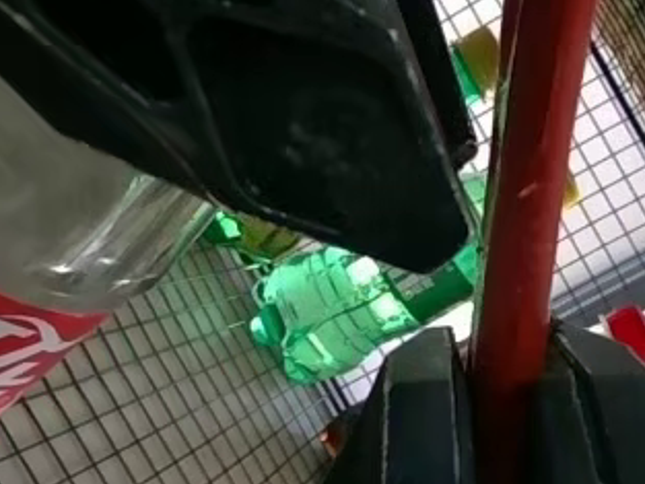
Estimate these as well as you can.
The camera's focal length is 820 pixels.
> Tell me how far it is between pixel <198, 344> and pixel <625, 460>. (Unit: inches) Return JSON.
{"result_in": 11.0}
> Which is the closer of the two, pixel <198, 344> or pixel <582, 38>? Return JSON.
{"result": "pixel <582, 38>"}
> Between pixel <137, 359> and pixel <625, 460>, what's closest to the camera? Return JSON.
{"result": "pixel <625, 460>"}
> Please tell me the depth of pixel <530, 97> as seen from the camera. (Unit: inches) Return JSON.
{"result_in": 3.1}
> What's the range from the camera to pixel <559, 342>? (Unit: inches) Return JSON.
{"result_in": 3.4}
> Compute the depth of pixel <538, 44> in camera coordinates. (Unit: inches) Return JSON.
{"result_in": 3.0}
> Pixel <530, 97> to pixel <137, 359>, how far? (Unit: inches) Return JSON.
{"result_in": 8.9}
